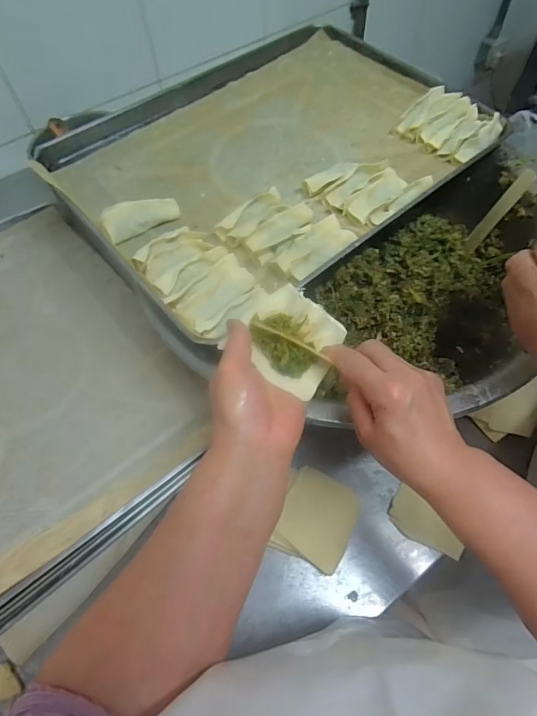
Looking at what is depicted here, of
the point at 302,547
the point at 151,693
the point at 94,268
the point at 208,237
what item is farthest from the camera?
the point at 94,268

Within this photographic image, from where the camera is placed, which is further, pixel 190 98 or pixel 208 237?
pixel 190 98

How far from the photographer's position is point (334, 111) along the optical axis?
68.2 cm

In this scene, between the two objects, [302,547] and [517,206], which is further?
[517,206]

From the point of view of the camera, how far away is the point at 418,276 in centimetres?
54.5

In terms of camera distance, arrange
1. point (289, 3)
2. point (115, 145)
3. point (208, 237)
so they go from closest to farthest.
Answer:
point (208, 237) → point (115, 145) → point (289, 3)

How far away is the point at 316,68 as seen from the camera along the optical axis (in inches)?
28.67

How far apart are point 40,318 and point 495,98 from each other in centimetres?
184.9

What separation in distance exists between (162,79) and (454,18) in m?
1.085

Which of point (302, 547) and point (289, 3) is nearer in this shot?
point (302, 547)

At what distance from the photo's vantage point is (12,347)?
62.4cm

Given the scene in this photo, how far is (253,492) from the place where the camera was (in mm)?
305

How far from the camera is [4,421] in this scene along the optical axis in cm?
55.0

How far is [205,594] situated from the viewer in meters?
0.278

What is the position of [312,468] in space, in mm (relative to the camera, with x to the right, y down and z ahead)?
(57, 144, 552)

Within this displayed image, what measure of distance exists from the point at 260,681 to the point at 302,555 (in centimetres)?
26.2

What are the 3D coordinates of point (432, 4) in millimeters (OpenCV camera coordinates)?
(507, -1093, 1309)

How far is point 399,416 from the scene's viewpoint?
12.32 inches

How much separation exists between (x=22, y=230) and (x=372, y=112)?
0.631 metres

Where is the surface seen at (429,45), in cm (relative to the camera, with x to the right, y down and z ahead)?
(54.2, -105.1, 142.6)

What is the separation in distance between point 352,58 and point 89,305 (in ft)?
2.026

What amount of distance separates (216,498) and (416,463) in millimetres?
148

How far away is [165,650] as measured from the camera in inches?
10.28
